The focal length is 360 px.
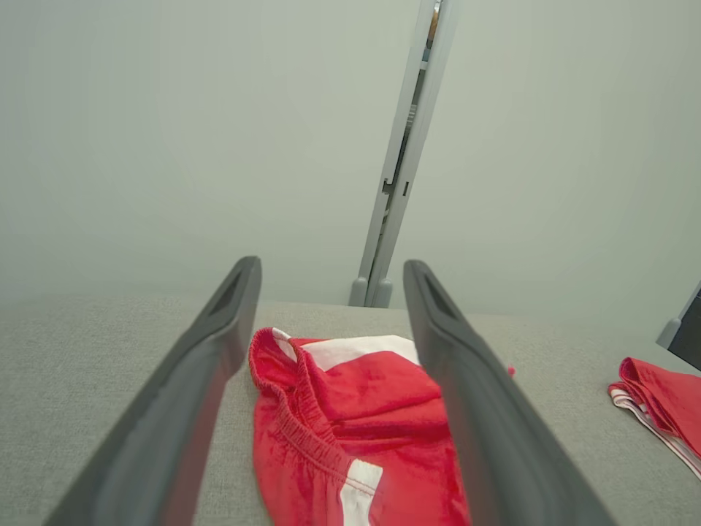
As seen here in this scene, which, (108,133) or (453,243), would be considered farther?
(453,243)

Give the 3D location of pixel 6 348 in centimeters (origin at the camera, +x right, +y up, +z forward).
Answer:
(-34.9, -8.8, 32.6)

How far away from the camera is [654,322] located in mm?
1172

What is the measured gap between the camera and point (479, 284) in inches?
39.58

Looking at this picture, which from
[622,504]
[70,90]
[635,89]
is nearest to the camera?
[622,504]

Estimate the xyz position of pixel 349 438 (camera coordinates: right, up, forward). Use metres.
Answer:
(-0.001, -0.146, 0.302)

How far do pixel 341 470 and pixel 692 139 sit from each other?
3.912 ft

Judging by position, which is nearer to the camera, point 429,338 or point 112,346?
point 429,338

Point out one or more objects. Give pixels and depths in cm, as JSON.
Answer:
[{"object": "shorts", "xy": [350, 409], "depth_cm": 31.3}]

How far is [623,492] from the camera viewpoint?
335 millimetres

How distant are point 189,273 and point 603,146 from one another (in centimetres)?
104.0

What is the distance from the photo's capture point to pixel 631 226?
3.286 ft

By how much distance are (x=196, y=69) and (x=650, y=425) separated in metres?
0.871

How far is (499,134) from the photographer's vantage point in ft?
2.727

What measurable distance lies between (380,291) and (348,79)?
512 mm

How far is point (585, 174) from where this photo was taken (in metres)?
0.915

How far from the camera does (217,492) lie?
0.252 m

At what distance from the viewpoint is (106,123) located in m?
0.640
